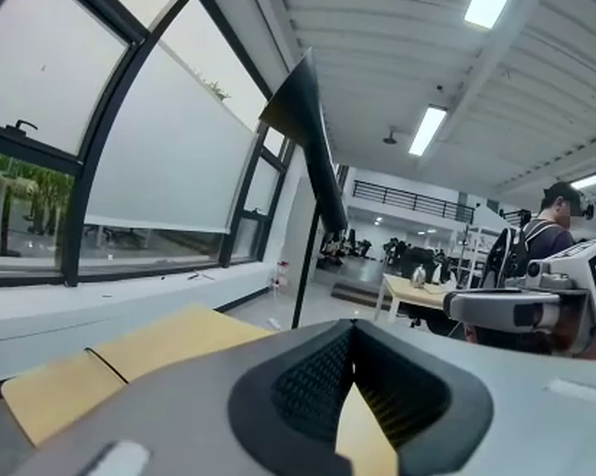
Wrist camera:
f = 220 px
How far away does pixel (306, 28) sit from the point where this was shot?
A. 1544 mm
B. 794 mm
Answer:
A
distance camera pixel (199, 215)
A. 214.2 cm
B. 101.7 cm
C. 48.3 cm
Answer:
A
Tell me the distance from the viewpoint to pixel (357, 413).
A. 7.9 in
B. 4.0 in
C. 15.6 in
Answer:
C
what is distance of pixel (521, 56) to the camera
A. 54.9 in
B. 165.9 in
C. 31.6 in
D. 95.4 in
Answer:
C
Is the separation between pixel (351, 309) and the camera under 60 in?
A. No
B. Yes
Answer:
A
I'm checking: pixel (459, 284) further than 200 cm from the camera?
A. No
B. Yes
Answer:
B
